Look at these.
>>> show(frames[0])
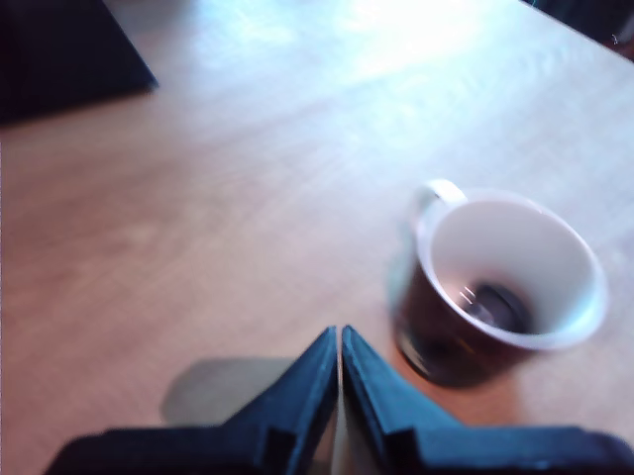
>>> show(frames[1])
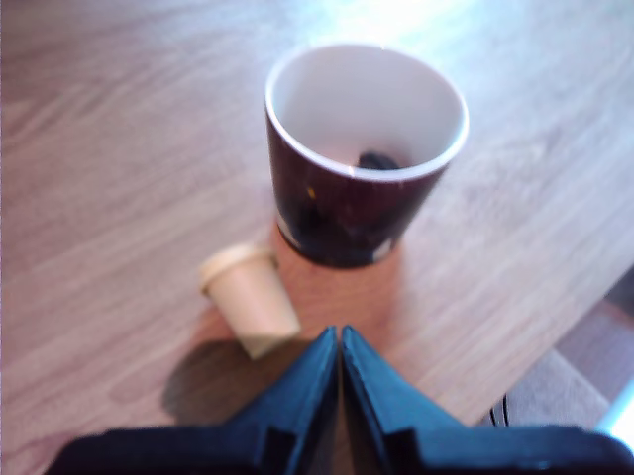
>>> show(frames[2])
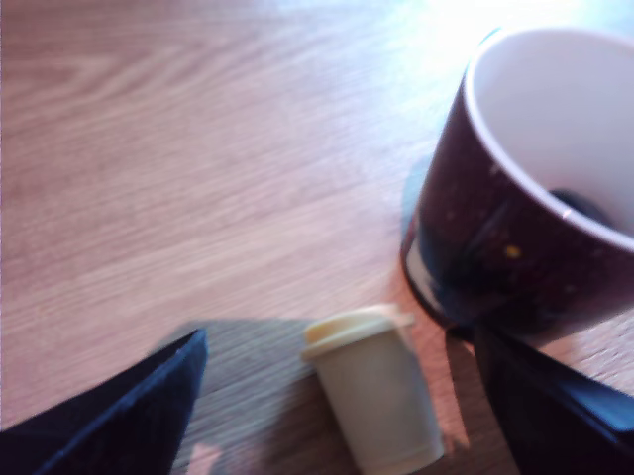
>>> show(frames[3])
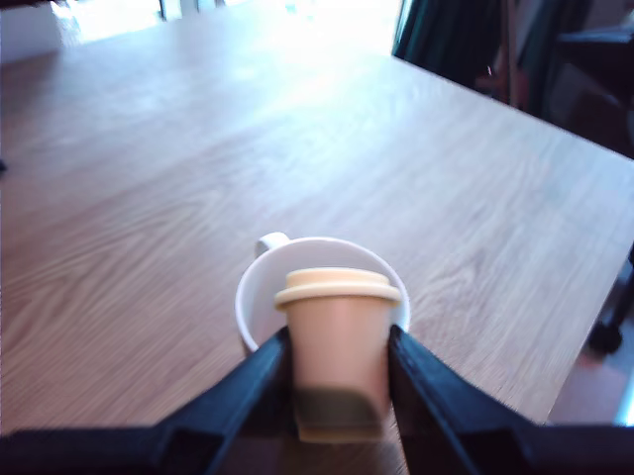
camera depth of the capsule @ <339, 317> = 0.11 metres
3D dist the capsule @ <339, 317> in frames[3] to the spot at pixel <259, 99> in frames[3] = 0.41 metres
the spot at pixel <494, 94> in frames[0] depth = 0.40 metres
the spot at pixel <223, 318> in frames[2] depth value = 0.15 metres
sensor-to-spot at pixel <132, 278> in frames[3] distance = 0.30 metres
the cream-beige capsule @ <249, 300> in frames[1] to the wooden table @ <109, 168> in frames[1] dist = 0.12 metres
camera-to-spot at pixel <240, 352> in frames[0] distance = 0.23 metres
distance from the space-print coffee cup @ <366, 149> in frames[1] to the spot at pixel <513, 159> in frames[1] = 0.11 metres
